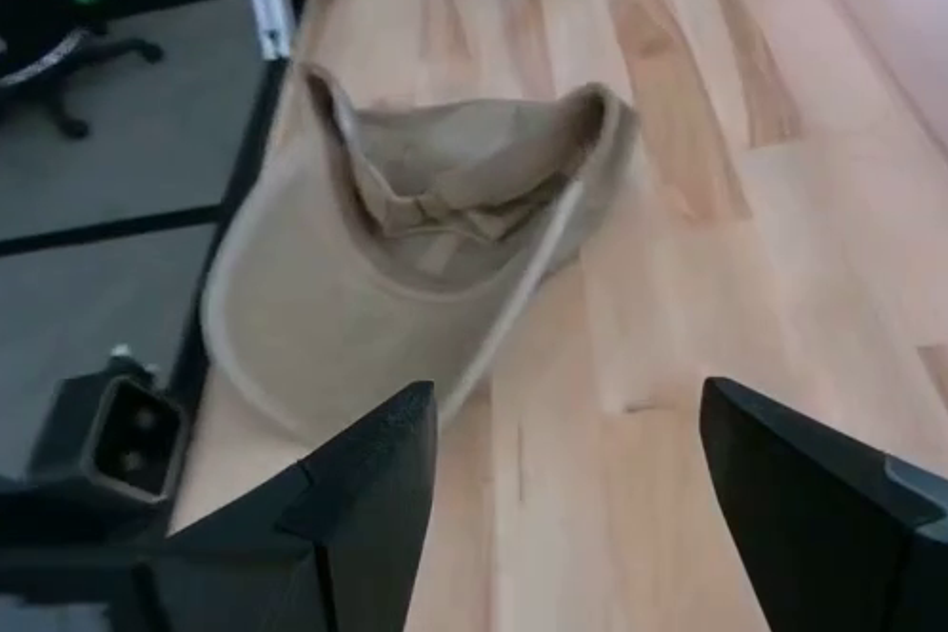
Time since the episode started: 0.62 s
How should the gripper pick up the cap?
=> Pinch the edge of the brim or the fabric band gently and lift it straight up.
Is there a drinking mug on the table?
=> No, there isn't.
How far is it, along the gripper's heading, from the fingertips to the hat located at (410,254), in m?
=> 0.213 metres
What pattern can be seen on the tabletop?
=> It has wood grain in long strips of lighter and darker brown.
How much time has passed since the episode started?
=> 0.62 seconds have passed since the episode started.
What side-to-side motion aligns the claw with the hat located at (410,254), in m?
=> Left: 0.068 metres
